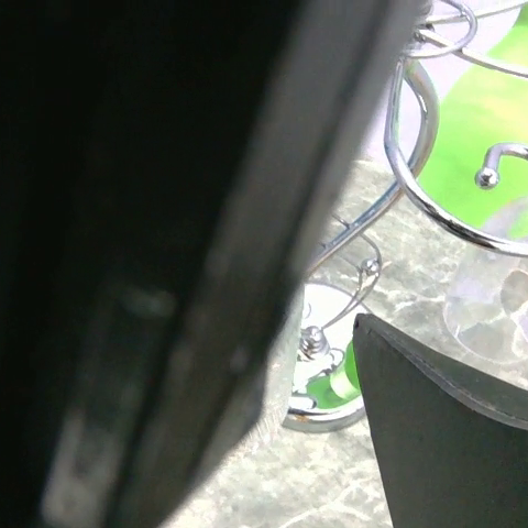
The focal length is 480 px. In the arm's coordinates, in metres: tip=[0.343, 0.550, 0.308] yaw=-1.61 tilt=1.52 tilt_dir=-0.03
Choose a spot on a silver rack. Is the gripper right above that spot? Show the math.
Silver rack: at (309, 418)
Spot straight below the gripper: (235, 504)
Gap right in the picture ≈ 0.063 m
Gap up in the picture ≈ 0.066 m
Picture right, in the arm's axes = (cos(yaw), sin(yaw)) = (cos(-1.61), sin(-1.61)) = (-0.039, -0.999)
Picture up, in the arm's axes = (-sin(yaw), cos(yaw)) = (0.999, -0.039)
Move = gap right * picture right + gap up * picture up = 0.063 * (-0.039, -0.999) + 0.066 * (0.999, -0.039) = (0.063, -0.066) m
Goal = tip + move = (0.343, 0.550) + (0.063, -0.066) = (0.406, 0.484) m
Length of the move = sqrt(0.063^2 + (-0.066)^2) = 0.091 m
Lined up (within 0.02 m)? 0.091 >= 0.02, so no
